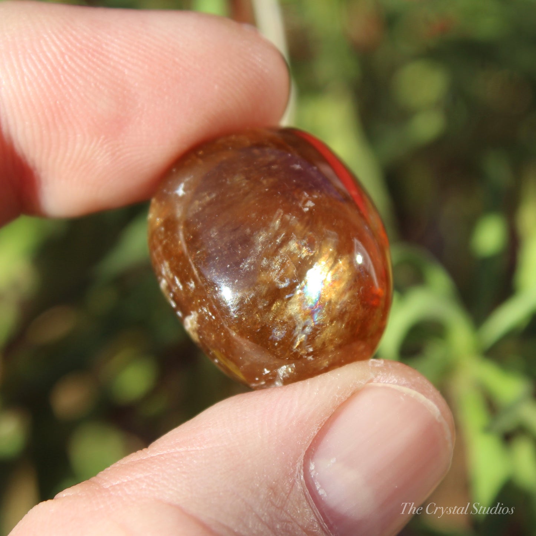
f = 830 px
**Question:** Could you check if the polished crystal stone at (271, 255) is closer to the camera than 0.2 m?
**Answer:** Yes

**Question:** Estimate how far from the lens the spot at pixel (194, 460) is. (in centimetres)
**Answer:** 8.0

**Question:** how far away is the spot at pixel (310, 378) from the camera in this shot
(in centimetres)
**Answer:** 8.3

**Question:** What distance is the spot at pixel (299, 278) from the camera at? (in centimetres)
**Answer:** 8.1

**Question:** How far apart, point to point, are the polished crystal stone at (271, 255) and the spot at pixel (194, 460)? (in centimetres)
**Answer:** 2.1

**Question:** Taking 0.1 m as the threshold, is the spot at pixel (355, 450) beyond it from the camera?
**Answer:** No

